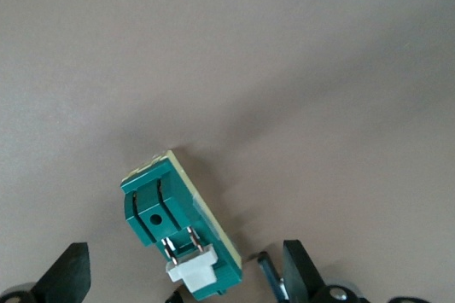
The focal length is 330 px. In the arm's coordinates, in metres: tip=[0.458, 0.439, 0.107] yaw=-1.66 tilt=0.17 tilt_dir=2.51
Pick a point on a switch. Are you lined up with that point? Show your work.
Switch: pixel (177, 237)
Going straight down, the gripper lands at: (206, 164)
Error right in the picture ~ -0.019 m
Error up in the picture ~ -0.046 m
Picture right, in the arm's axes = (cos(yaw), sin(yaw)) = (cos(-1.66), sin(-1.66)) = (-0.089, -0.996)
Picture up, in the arm's axes = (-sin(yaw), cos(yaw)) = (0.996, -0.089)
Move = error right * picture right + error up * picture up = -0.019 * (-0.089, -0.996) + (-0.046) * (0.996, -0.089) = (-0.044, 0.023) m
Goal = tip + move = (0.458, 0.439) + (-0.044, 0.023) = (0.414, 0.462) m
Length of the move = sqrt((-0.044)**2 + 0.023**2) = 0.050 m
Lined up (within 0.02 m)? 0.050 >= 0.02, so no
